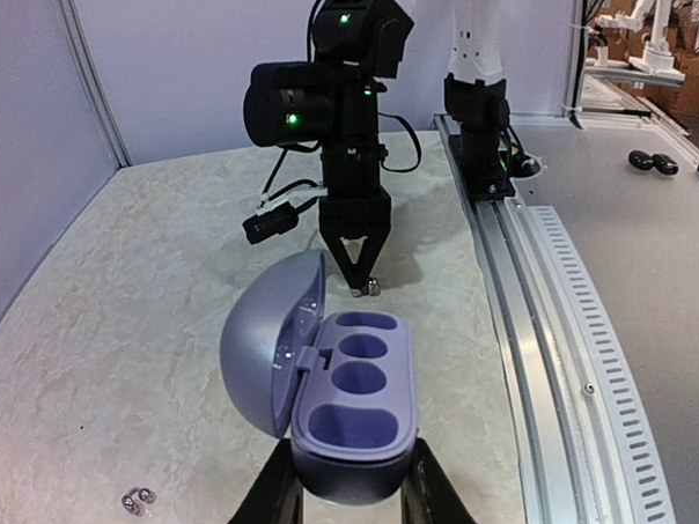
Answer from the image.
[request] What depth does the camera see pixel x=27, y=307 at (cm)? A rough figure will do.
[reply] 47
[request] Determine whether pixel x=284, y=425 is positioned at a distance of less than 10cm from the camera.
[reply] Yes.
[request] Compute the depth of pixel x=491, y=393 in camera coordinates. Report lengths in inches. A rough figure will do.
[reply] 12
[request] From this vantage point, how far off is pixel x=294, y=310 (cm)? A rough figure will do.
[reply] 9
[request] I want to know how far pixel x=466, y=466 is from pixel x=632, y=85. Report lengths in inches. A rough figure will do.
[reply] 49
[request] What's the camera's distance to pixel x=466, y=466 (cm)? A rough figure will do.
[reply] 27
